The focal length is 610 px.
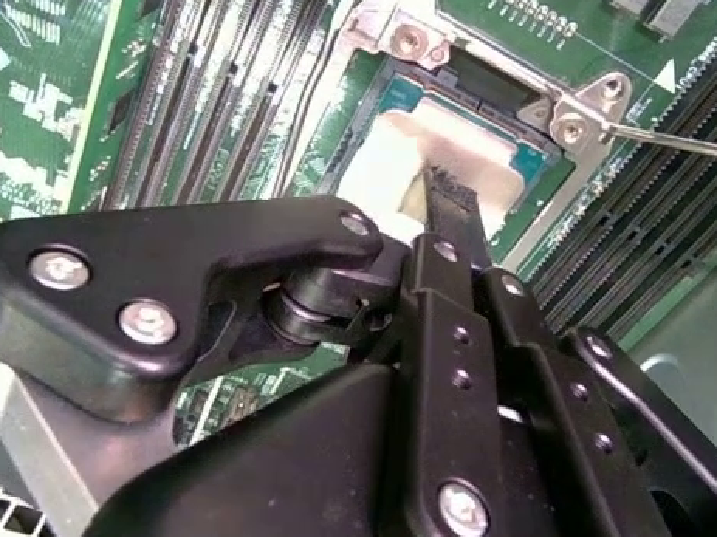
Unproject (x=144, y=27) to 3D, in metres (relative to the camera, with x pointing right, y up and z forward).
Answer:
(-0.047, 0.053, 0.135)

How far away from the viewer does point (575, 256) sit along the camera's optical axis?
0.18m

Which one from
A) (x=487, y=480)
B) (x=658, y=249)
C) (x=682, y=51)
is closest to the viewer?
(x=487, y=480)

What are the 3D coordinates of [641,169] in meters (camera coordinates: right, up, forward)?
(0.073, 0.026, 0.154)

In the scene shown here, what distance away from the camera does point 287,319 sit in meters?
0.11

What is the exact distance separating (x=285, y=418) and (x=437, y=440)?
0.02m

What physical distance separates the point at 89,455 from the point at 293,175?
0.366 ft

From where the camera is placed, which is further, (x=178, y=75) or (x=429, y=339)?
(x=178, y=75)

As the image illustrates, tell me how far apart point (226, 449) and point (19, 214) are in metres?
0.15

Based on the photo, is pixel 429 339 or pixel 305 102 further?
pixel 305 102

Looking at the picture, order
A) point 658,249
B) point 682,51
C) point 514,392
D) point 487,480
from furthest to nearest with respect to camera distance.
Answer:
point 658,249
point 682,51
point 514,392
point 487,480

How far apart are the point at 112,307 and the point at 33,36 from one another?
11.4 centimetres

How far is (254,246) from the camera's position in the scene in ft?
0.31

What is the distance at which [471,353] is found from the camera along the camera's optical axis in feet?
0.30

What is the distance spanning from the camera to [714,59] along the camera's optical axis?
0.14 metres

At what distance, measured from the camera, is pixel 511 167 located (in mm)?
157

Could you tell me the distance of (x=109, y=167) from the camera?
6.36 inches

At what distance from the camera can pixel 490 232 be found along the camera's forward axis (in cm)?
16.6

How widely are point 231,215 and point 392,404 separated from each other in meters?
0.04

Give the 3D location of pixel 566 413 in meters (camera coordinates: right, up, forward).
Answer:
(0.030, -0.021, 0.087)

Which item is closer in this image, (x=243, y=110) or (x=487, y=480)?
(x=487, y=480)

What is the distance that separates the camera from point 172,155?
16.5 centimetres
